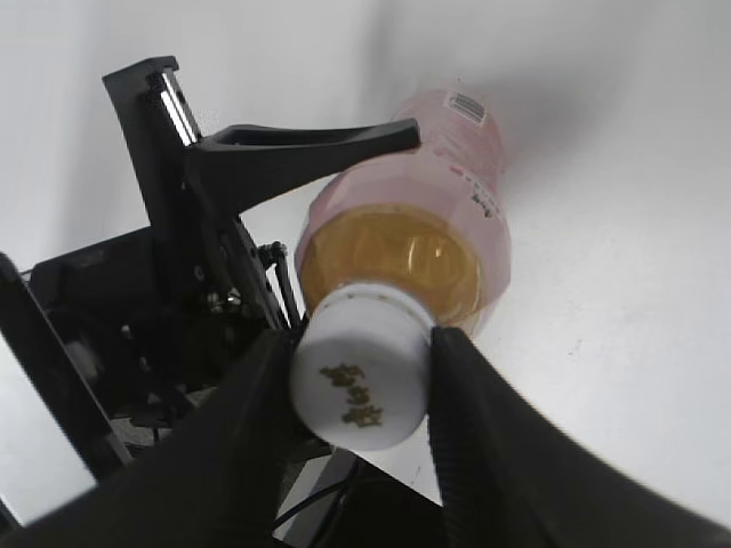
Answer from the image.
Calculate the distance from the spot at pixel (222, 344) to the spot at pixel (377, 122). (in cm)
=> 18.2
What's the camera's distance to the spot at pixel (22, 474), in cm?
=> 14.1
Is the spot at pixel (177, 103) in excess of 43 cm from the lens?
=> no
Does the camera see the spot at pixel (213, 346) at a greater distance than the spot at pixel (580, 82)?
=> no
What's the depth of the spot at pixel (377, 122) in this frame, in cm?
=> 32.9
What distance separates the spot at pixel (22, 474) from the spot at pixel (131, 82), in cm?
=> 11.8
